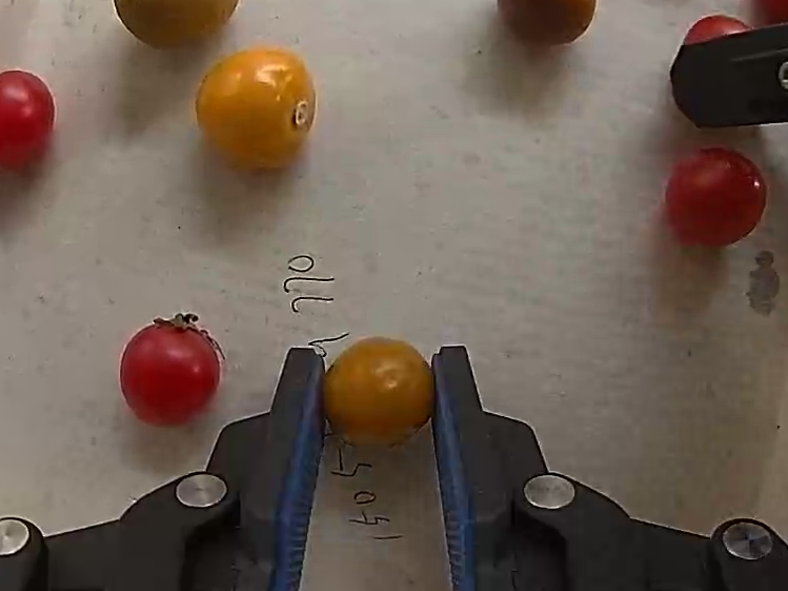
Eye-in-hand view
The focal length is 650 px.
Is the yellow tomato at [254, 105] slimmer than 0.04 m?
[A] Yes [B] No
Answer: A
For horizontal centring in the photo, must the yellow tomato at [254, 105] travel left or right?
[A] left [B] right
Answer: B
